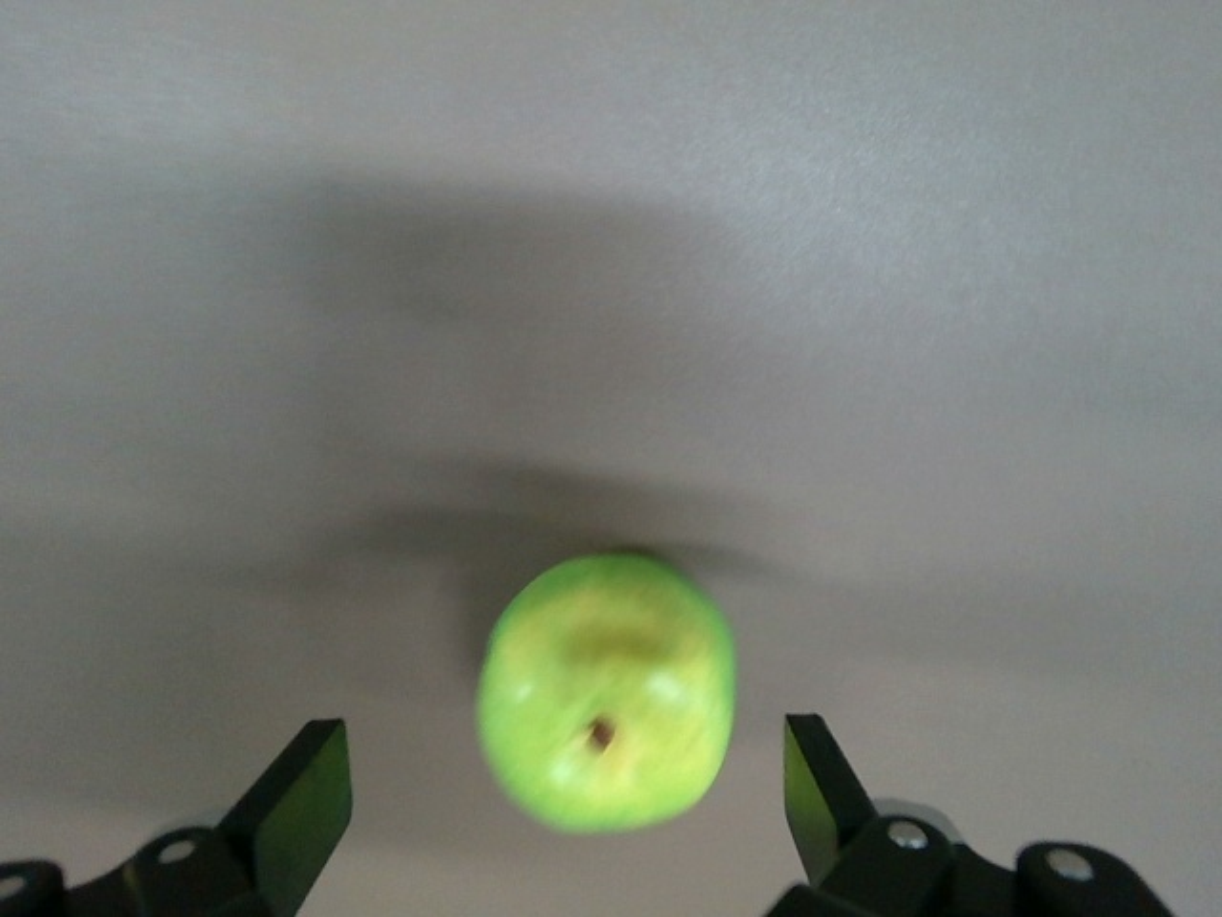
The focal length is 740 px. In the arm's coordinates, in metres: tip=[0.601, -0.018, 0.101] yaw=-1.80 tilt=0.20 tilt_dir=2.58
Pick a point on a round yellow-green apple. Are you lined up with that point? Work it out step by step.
Round yellow-green apple: at (608, 694)
Where the gripper would land: (586, 622)
Offset right in the image ~ 0.006 m
Offset up in the image ~ -0.018 m
Image right, in the arm's axes = (cos(yaw), sin(yaw)) = (cos(-1.80), sin(-1.80)) = (-0.227, -0.974)
Image up, in the arm's axes = (-sin(yaw), cos(yaw)) = (0.974, -0.227)
Move = offset right * image right + offset up * image up = 0.006 * (-0.227, -0.974) + (-0.018) * (0.974, -0.227) = (-0.019, -0.002) m
Goal = tip + move = (0.601, -0.018) + (-0.019, -0.002) = (0.582, -0.020) m
Distance to move = sqrt((-0.019)**2 + (-0.002)**2) = 0.019 m
Lined up (within 0.02 m)? 0.019 < 0.02, so yes
